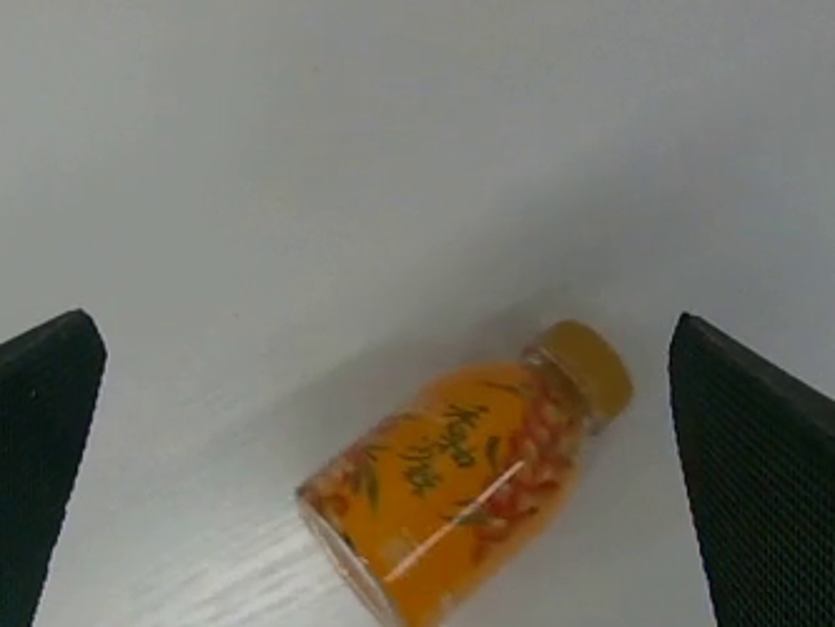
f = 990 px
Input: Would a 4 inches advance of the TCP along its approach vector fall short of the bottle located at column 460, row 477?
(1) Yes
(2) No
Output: 2
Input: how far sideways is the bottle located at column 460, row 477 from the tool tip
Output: 18 millimetres right.
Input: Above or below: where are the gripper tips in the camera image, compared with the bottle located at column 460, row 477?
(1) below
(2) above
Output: 2
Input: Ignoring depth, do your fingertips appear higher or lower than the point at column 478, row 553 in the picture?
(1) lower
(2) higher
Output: 2
